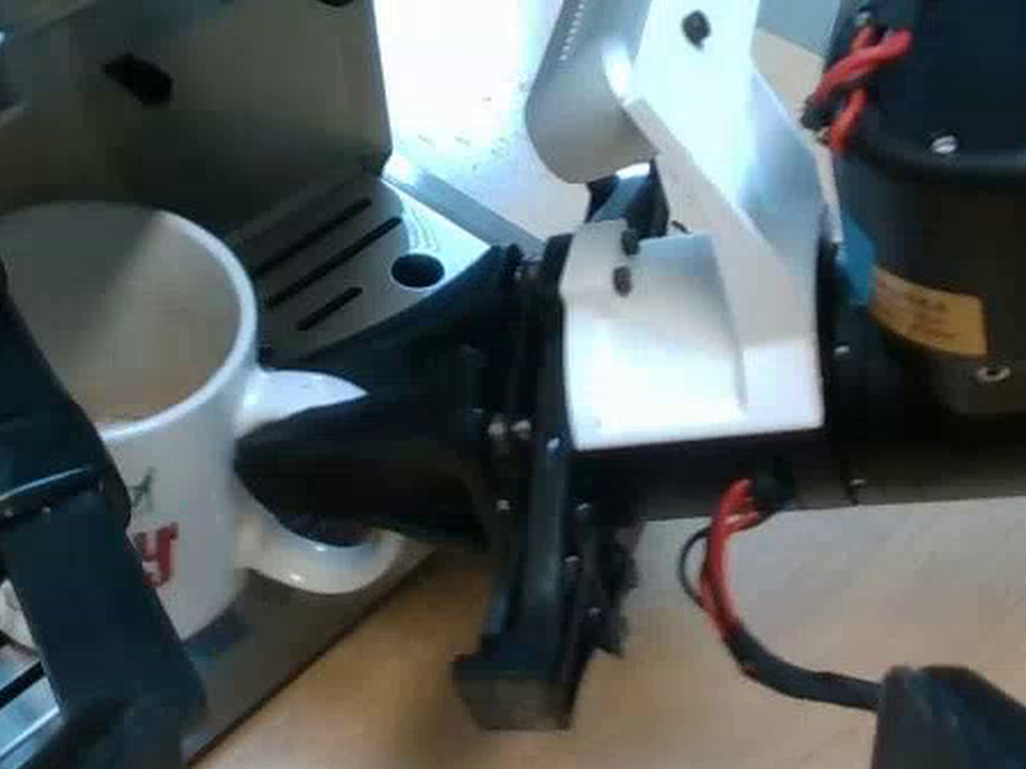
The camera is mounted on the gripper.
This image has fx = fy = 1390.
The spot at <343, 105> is 9 cm above the table.
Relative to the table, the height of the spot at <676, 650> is 0 cm.
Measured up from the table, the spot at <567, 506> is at 16 cm.
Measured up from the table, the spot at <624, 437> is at 17 cm.
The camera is 38 cm above the table.
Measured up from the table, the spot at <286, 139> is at 9 cm.
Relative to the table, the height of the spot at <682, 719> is 0 cm.
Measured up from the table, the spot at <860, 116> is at 25 cm.
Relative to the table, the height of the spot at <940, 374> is 20 cm.
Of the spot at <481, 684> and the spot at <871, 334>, the spot at <871, 334> is higher.
